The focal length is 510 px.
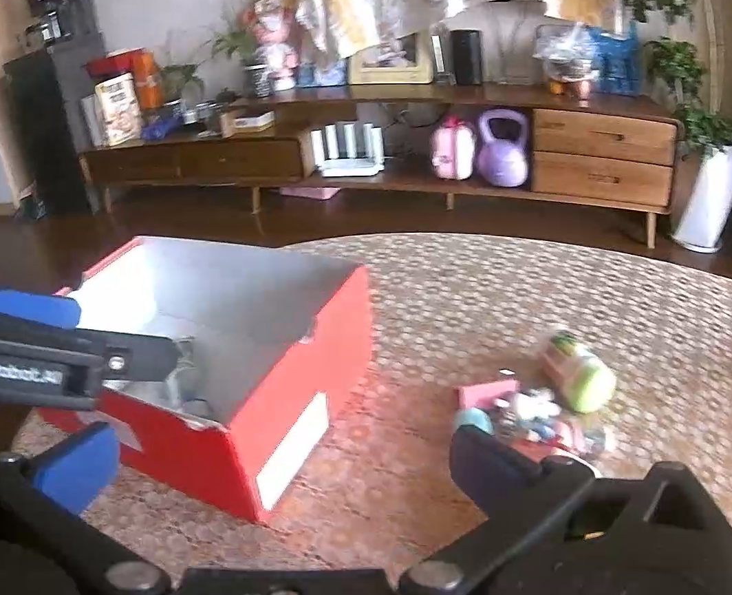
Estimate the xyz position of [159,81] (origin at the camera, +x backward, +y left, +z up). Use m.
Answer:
(-2.133, 0.941, 1.033)

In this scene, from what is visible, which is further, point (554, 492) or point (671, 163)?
point (671, 163)

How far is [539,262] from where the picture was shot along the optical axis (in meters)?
0.634

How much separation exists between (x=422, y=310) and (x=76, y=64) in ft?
7.557

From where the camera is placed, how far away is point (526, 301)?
56.1 cm

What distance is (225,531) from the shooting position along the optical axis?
1.091ft

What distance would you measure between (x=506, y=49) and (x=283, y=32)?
87.9 cm

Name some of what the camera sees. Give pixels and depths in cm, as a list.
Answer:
- box [298, 362]: 34.9 cm

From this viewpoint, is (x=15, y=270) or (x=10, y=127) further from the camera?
(x=10, y=127)

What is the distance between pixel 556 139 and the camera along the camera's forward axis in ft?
5.064

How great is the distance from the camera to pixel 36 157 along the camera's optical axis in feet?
7.248

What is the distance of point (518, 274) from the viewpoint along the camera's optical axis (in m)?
0.614

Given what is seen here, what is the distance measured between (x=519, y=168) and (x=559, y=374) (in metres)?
1.373

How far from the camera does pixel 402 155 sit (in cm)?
203.7

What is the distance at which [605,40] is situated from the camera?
153.6 centimetres

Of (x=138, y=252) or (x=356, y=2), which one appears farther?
(x=356, y=2)

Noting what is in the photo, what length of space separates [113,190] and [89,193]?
0.497 feet

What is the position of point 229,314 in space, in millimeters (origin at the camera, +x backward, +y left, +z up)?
(-533, 145, -18)
